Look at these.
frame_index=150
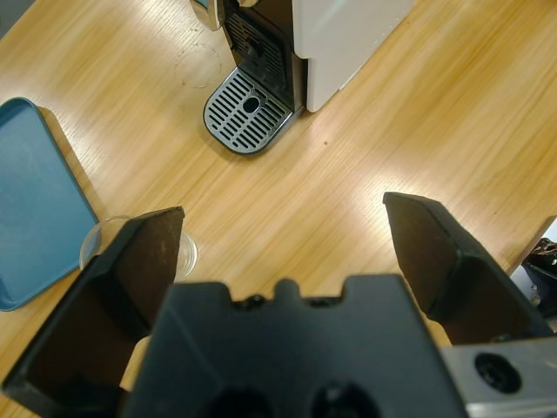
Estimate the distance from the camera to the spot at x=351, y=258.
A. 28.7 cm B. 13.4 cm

A

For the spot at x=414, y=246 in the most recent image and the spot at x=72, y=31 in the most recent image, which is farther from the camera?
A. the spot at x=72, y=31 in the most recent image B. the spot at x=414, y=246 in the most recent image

A

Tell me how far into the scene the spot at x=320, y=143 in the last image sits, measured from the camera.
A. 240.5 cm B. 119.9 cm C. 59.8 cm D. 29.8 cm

D

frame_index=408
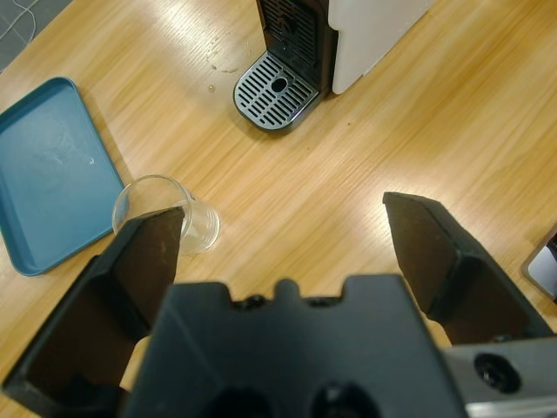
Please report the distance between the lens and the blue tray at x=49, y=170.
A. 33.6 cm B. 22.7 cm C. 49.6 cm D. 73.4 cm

A

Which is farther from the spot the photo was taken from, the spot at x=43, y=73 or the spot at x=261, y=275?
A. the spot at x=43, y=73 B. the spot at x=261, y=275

A

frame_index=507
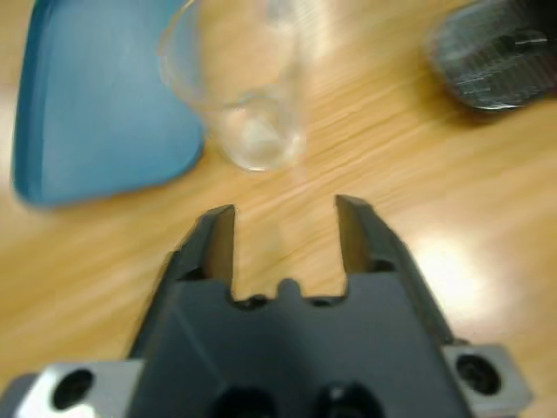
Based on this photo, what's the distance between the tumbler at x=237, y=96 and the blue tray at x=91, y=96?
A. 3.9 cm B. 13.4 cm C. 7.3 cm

B

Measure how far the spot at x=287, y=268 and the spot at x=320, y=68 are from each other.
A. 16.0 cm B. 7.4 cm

A

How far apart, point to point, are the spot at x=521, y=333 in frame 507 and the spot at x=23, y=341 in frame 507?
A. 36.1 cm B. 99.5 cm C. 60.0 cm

A

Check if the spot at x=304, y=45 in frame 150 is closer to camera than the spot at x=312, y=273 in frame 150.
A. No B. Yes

B

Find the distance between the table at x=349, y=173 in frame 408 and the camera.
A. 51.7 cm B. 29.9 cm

B

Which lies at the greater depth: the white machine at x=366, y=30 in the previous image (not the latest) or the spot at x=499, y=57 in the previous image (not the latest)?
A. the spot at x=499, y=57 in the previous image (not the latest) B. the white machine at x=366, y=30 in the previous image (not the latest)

A

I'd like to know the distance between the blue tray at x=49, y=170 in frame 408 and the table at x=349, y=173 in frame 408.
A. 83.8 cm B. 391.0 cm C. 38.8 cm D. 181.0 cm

C

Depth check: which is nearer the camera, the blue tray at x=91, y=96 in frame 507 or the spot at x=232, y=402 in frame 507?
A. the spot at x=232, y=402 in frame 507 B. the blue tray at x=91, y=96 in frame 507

A

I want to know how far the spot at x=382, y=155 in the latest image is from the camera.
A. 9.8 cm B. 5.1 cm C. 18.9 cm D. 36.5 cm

C

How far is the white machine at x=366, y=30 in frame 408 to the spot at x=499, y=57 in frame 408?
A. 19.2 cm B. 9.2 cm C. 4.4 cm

A

